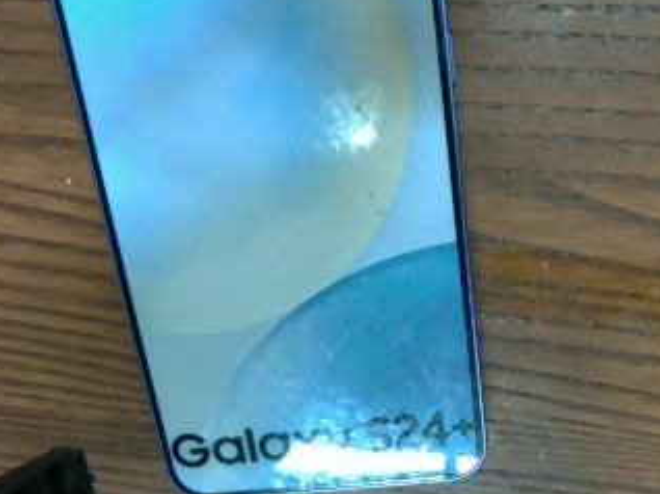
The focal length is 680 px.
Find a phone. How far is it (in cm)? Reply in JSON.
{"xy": [250, 9], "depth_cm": 12.8}
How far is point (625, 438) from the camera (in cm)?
16.3
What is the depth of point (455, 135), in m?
0.136
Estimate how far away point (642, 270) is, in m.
0.151
